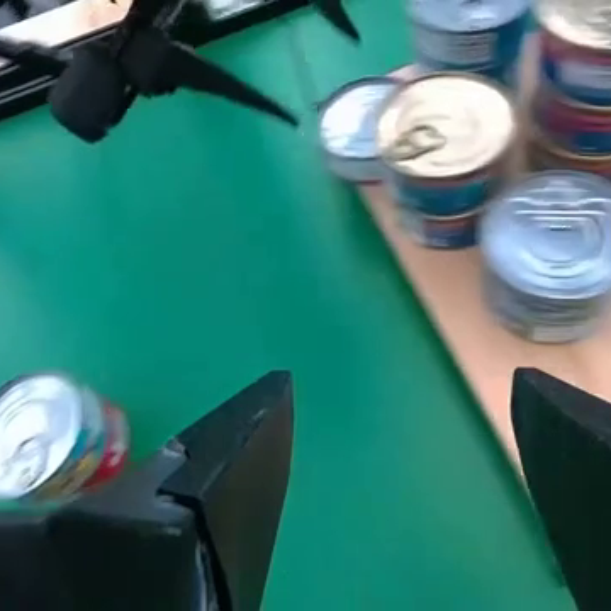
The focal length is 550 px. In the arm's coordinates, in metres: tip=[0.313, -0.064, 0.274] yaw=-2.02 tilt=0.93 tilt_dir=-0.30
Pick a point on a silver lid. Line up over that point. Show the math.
Silver lid: at (557, 226)
Where the gripper would land: (446, 565)
Error right in the image ≈ 0.082 m
Error up in the image ≈ 0.162 m
Image right, in the arm's axes = (cos(yaw), sin(yaw)) = (cos(-2.02), sin(-2.02)) = (-0.434, -0.901)
Image up, in the arm's axes = (-sin(yaw), cos(yaw)) = (0.901, -0.434)
Move = error right · image right + error up · image up = 0.082 · (-0.434, -0.901) + 0.162 · (0.901, -0.434) = (0.110, -0.144) m
Goal = tip + move = (0.313, -0.064) + (0.110, -0.144) = (0.423, -0.208) m
Distance to move = √(0.110² + (-0.144)²) = 0.181 m
Lined up to begin with (within 0.02 m)? 0.181 ≥ 0.02, so no
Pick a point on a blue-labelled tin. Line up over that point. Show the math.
Blue-labelled tin: at (467, 31)
Where the gripper would land: (446, 565)
Error right in the image ≈ 0.047 m
Error up in the image ≈ 0.297 m
Image right, in the arm's axes = (cos(yaw), sin(yaw)) = (cos(-2.02), sin(-2.02)) = (-0.434, -0.901)
Image up, in the arm's axes = (-sin(yaw), cos(yaw)) = (0.901, -0.434)
Move = error right · image right + error up · image up = 0.047 · (-0.434, -0.901) + 0.297 · (0.901, -0.434) = (0.247, -0.171) m
Goal = tip + move = (0.313, -0.064) + (0.247, -0.171) = (0.560, -0.235) m
Distance to move = √(0.247² + (-0.171)²) = 0.300 m
Lined up to begin with (within 0.02 m)? 0.300 ≥ 0.02, so no
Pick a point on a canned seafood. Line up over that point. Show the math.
Canned seafood: at (448, 126)
Where the gripper would land: (446, 565)
Error right in the image ≈ 0.028 m
Error up in the image ≈ 0.230 m
Image right, in the arm's axes = (cos(yaw), sin(yaw)) = (cos(-2.02), sin(-2.02)) = (-0.434, -0.901)
Image up, in the arm's axes = (-sin(yaw), cos(yaw)) = (0.901, -0.434)
Move = error right · image right + error up · image up = 0.028 · (-0.434, -0.901) + 0.230 · (0.901, -0.434) = (0.195, -0.125) m
Goal = tip + move = (0.313, -0.064) + (0.195, -0.125) = (0.508, -0.189) m
Distance to move = √(0.195² + (-0.125)²) = 0.232 m
Lined up to begin with (within 0.02 m)? 0.232 ≥ 0.02, so no
